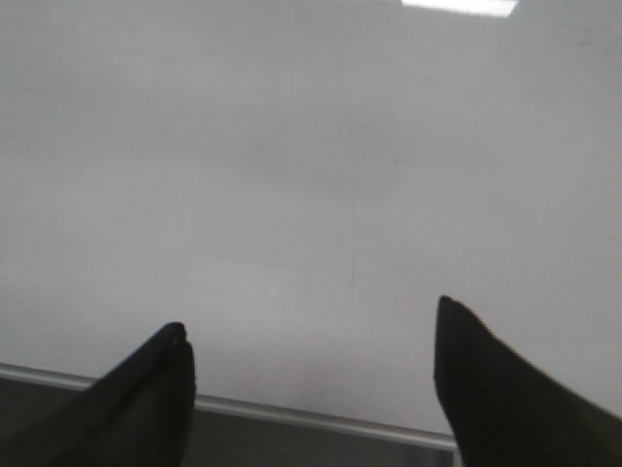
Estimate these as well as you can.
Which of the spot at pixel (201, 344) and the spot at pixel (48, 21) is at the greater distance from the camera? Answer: The spot at pixel (201, 344).
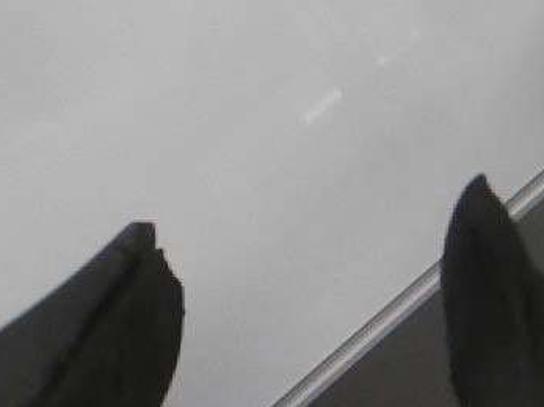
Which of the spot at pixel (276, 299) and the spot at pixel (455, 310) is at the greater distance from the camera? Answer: The spot at pixel (276, 299).
